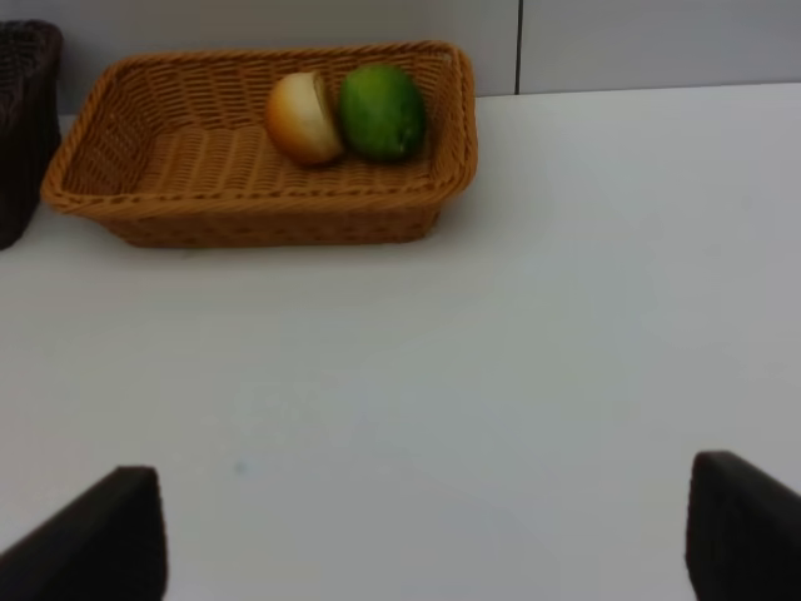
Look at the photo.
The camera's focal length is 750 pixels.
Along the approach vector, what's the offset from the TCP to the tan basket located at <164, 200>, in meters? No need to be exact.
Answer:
0.36 meters.
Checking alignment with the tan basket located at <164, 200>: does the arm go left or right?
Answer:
Left.
